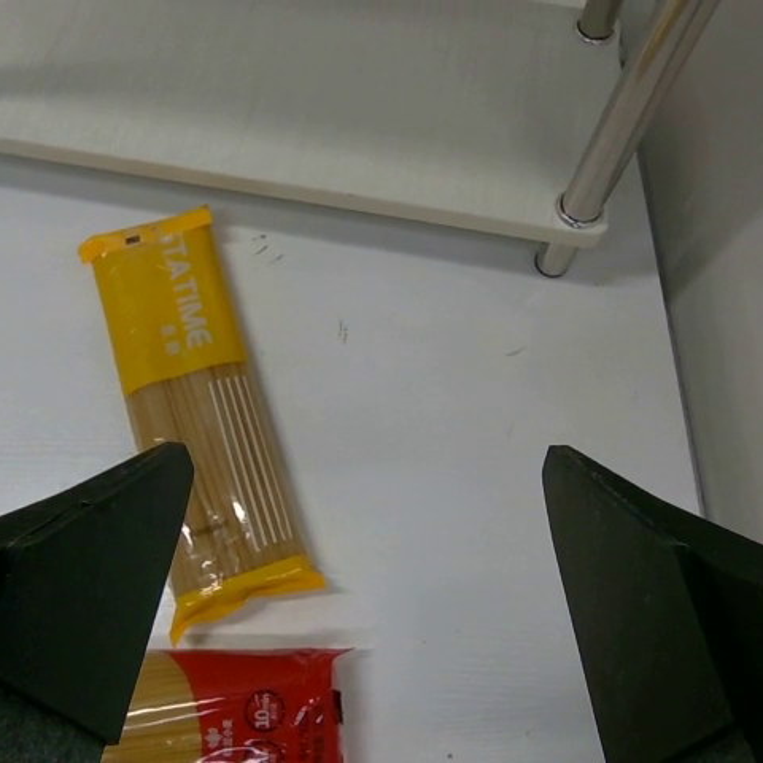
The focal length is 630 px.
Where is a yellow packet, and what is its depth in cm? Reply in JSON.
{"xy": [189, 385], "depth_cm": 39.4}
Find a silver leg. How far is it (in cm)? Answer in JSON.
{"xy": [658, 56], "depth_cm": 27.9}
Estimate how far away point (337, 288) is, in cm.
44.7
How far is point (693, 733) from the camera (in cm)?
7.7
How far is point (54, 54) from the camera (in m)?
0.433
